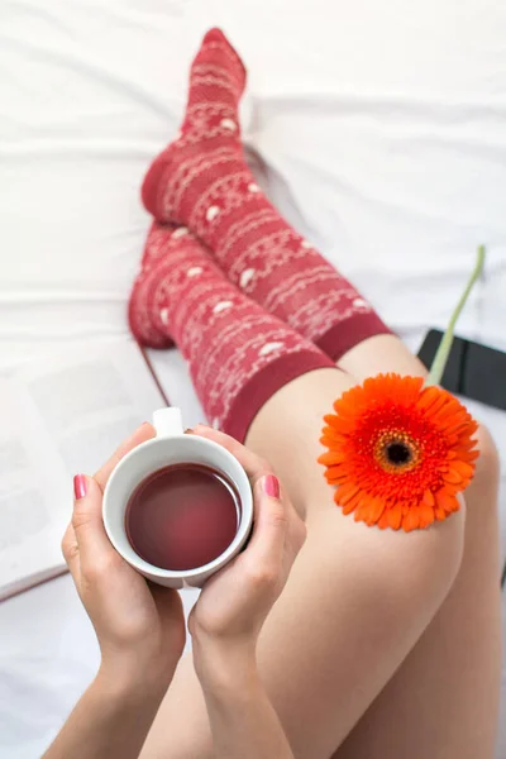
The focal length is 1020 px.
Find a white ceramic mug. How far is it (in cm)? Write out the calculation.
Position in the image: (158, 459)
Edge pixels: (172, 407), (172, 587)
Span in the image = 587 - 407 = 180 px
Physical span ≈ 11.0 cm
Distance from the camera = focal length × physical span / span in the image = 1020 × 11.0 / 180 = 62.3 cm
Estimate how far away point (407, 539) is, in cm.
79.4
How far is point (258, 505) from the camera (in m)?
0.62
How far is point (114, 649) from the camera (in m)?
0.61
